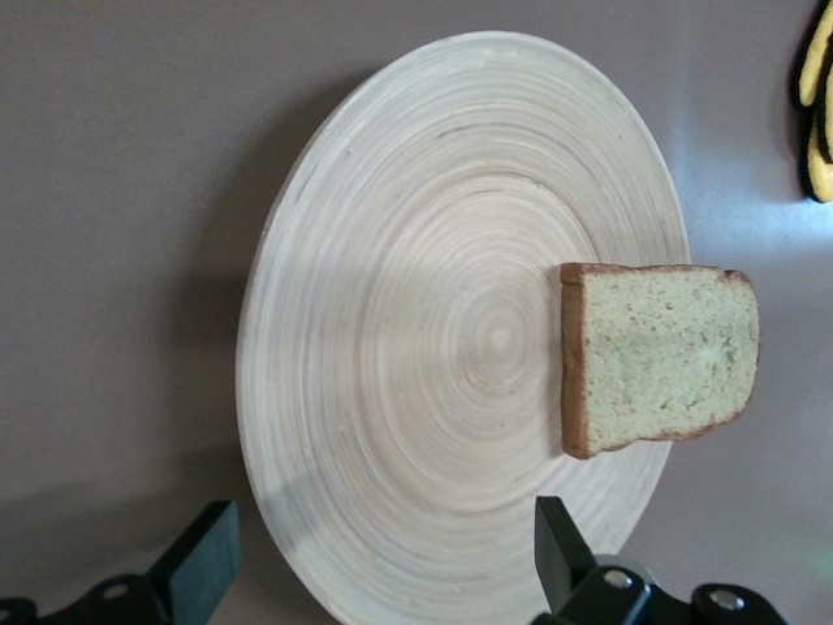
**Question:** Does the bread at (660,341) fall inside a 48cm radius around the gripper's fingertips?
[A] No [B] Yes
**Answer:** B

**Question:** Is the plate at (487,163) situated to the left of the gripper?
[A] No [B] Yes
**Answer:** A

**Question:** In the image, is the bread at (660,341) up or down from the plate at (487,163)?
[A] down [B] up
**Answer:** A

